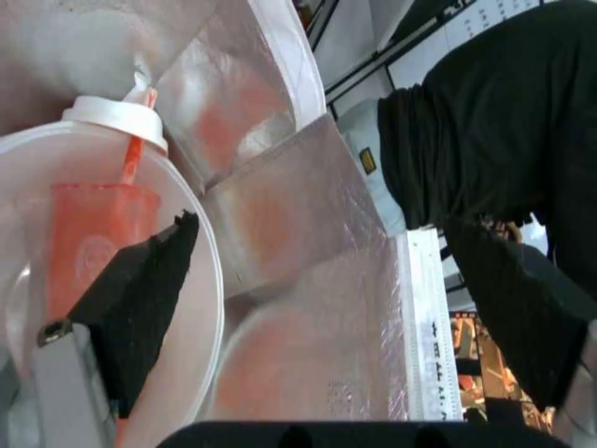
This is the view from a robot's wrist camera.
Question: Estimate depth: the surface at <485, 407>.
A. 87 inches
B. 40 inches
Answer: B

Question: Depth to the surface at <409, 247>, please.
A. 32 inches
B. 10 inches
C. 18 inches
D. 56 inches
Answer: B

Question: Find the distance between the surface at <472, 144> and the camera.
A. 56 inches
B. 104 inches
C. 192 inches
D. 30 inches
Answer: D

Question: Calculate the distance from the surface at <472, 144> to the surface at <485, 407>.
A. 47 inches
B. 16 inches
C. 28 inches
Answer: C

